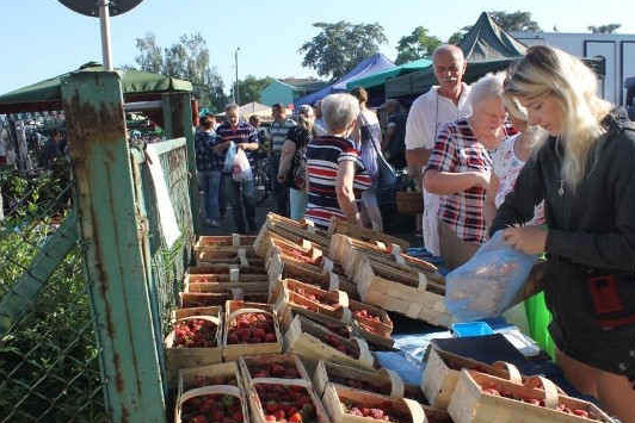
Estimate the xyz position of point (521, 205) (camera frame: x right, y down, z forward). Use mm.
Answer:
(739, -22, 2528)

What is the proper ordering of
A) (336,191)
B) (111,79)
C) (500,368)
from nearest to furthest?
(111,79) → (500,368) → (336,191)

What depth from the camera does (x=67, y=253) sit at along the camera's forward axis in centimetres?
189

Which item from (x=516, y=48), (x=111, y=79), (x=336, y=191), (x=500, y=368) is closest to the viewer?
(x=111, y=79)

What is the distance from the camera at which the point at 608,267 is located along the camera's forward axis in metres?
2.05

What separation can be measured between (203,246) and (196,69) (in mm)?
75915

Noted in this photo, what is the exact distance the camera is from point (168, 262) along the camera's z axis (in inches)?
111

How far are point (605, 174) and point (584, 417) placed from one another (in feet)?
2.28

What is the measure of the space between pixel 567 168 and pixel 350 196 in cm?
217

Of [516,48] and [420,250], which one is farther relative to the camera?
[516,48]

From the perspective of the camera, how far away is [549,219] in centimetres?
233

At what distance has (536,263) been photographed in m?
2.54

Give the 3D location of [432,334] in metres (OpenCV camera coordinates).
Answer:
(0.52, 0.55, 3.12)

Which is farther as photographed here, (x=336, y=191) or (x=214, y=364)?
(x=336, y=191)

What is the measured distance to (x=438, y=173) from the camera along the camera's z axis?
3.90 metres

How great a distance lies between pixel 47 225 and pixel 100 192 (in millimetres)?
788

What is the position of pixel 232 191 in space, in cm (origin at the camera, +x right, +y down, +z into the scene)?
(-122, -29, 996)

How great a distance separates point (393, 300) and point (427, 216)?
1.77 m

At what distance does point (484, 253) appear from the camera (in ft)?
8.08

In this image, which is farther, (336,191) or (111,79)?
(336,191)

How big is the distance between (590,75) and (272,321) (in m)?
1.44

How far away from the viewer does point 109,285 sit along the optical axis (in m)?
1.89

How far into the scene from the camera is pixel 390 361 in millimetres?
2487
